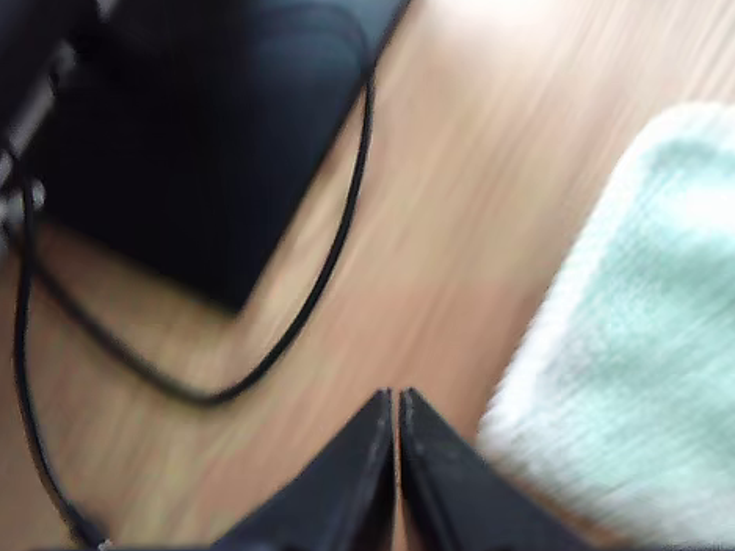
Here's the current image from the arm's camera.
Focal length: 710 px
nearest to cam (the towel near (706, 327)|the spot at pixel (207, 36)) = The towel near (706, 327)
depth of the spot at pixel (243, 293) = 29.8 cm
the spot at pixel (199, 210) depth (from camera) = 31.8 cm
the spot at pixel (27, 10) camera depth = 22.6 cm
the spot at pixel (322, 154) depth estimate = 30.5 cm
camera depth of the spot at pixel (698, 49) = 26.1 cm
